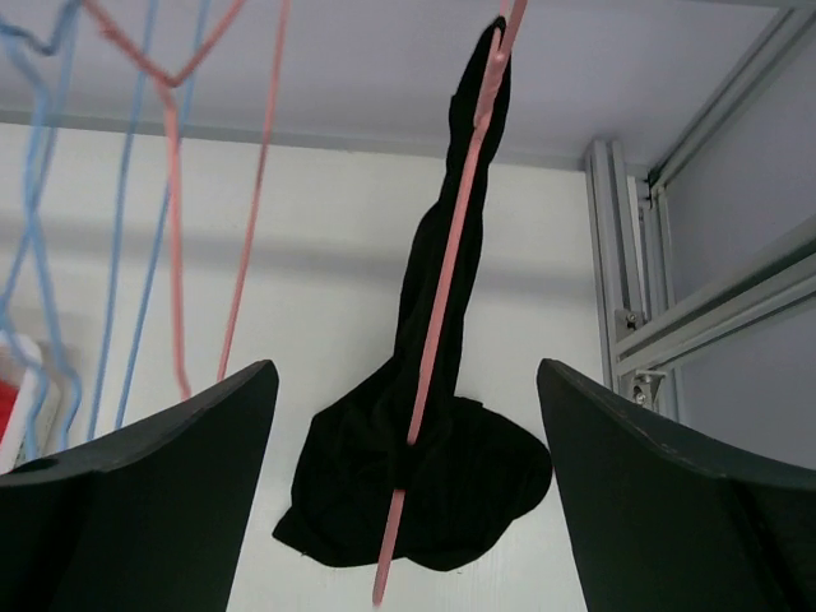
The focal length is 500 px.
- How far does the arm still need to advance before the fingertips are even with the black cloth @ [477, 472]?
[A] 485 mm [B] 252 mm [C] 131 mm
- C
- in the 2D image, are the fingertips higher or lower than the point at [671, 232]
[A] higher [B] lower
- B
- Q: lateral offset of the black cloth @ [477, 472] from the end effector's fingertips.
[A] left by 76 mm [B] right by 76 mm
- B
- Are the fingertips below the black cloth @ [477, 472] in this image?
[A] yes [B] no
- B
